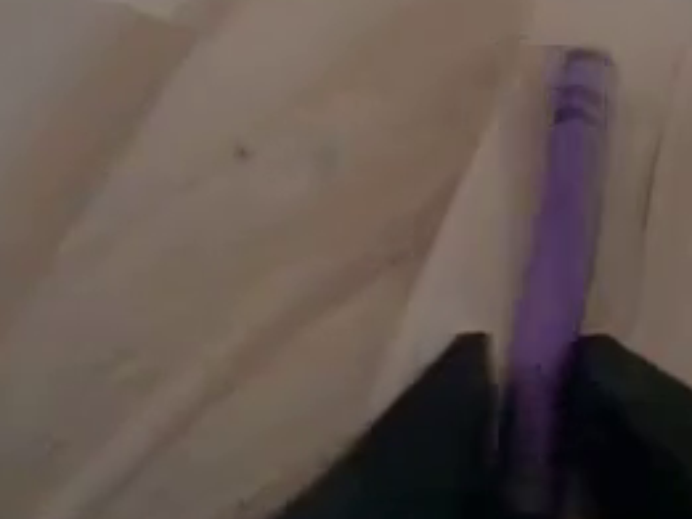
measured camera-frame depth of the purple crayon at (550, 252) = 3 inches
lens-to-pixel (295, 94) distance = 4 inches
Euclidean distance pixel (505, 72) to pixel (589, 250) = 1 inch
